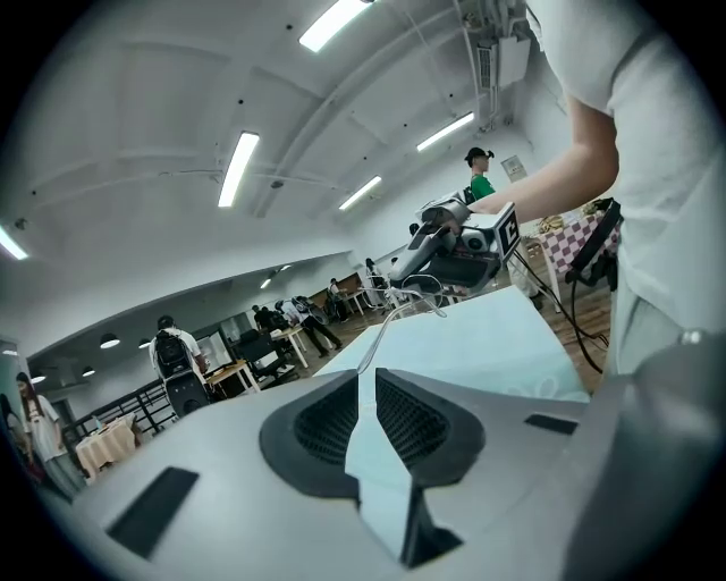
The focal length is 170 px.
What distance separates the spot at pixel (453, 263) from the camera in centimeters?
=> approximately 22 centimetres
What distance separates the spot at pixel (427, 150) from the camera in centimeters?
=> approximately 354 centimetres
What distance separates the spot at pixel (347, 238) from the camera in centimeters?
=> approximately 573 centimetres
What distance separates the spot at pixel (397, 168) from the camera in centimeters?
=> approximately 404 centimetres
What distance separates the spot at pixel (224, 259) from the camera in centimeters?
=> approximately 275 centimetres
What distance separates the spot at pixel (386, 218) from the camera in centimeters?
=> approximately 494 centimetres
